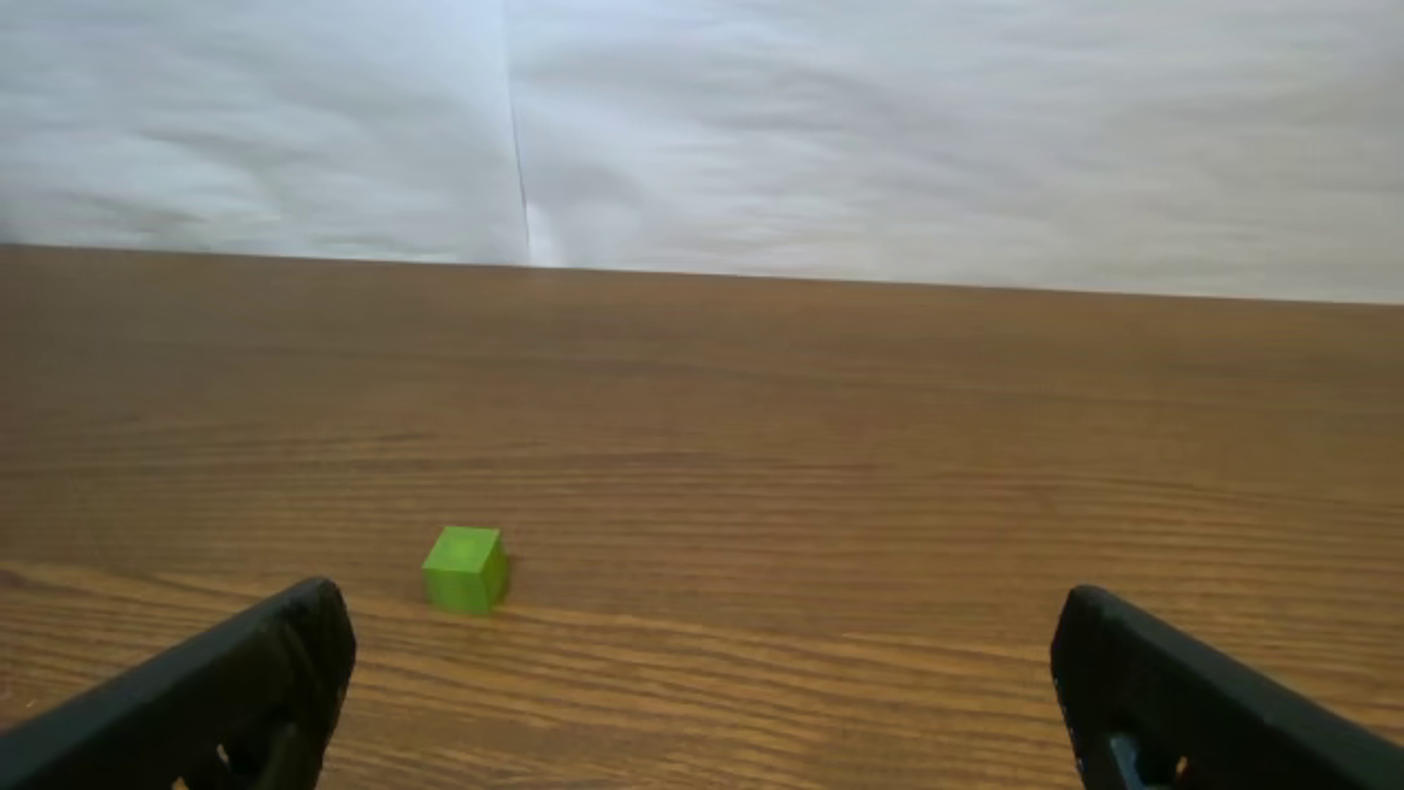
[request] How far back from the lens is the green cube? [cm] A rough figure will do.
[reply] 31
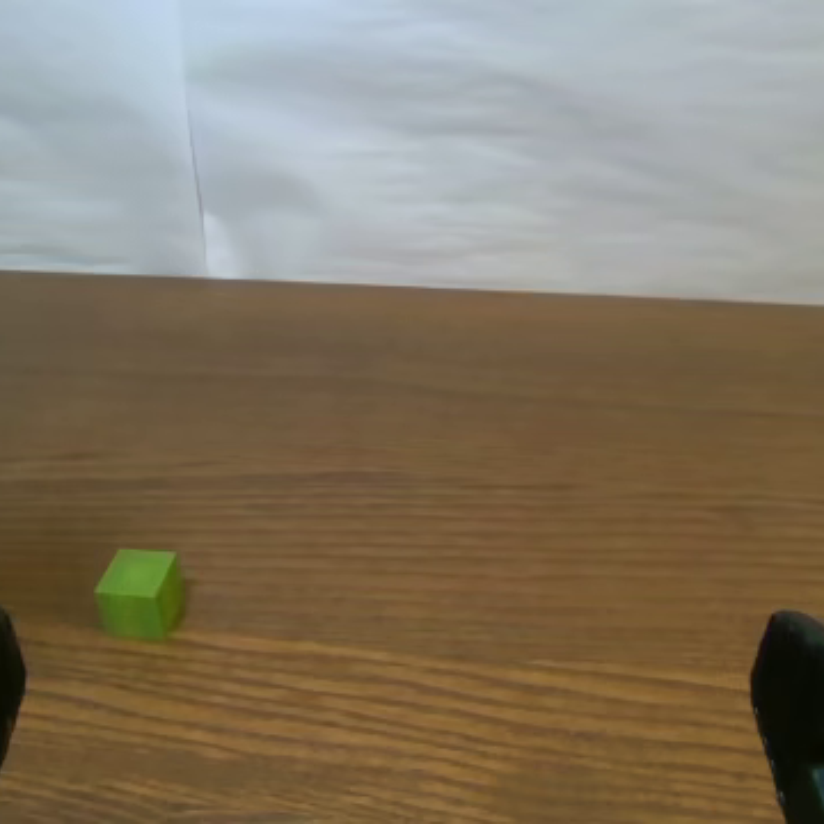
[request] How far back from the lens is the bare wood table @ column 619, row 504? [cm] A rough figure will do.
[reply] 40
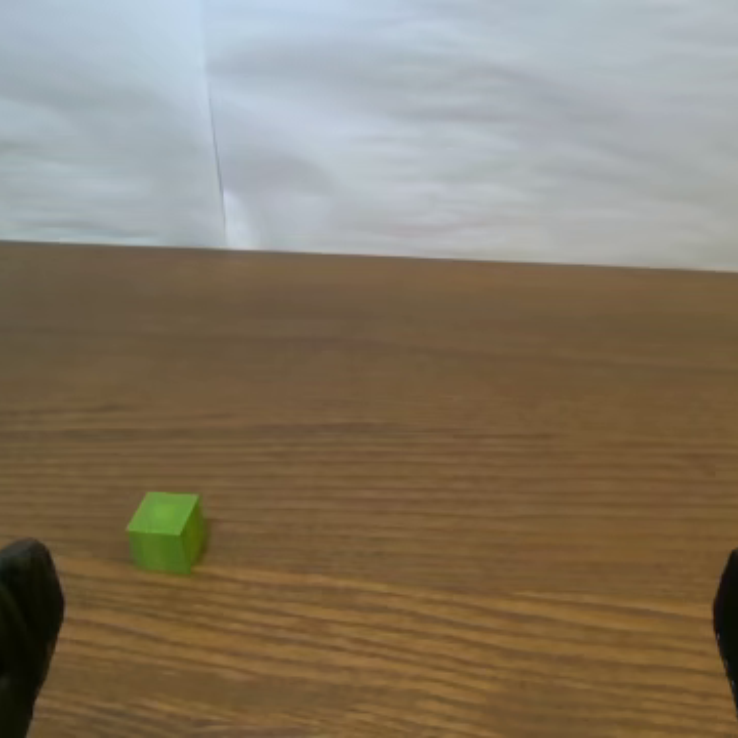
[request] How far back from the lens is the green cube? [cm] A rough figure will do.
[reply] 31
